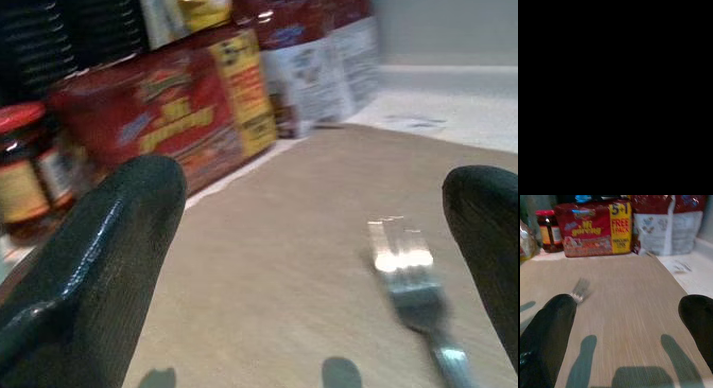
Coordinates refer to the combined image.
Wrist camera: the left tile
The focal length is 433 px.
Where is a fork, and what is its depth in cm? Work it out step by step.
Position in the image: (414, 292)
Opposite edges: (397, 316), (445, 300)
Apparent size = sqrt((445 - 397)^2 + (316 - 300)^2) = 51 px
True size: about 2.7 cm
Depth = focal length * true size / apparent size = 433 * 2.7 / 51 = 22.9 cm
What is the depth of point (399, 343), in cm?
20.0
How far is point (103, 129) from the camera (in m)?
0.328
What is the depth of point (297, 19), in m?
0.430
